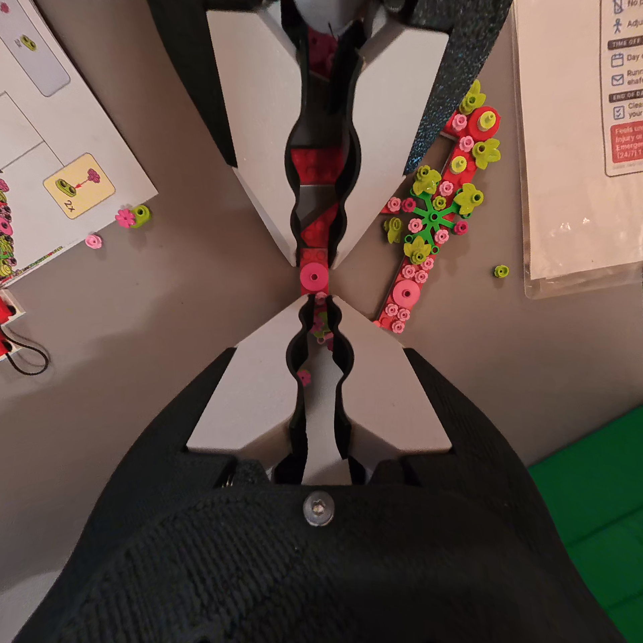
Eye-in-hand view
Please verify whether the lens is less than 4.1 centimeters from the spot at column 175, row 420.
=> no
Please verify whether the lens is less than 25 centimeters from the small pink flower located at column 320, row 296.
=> yes
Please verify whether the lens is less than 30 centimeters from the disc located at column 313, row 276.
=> yes
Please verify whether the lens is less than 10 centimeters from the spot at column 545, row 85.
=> no
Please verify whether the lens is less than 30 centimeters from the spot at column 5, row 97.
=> yes
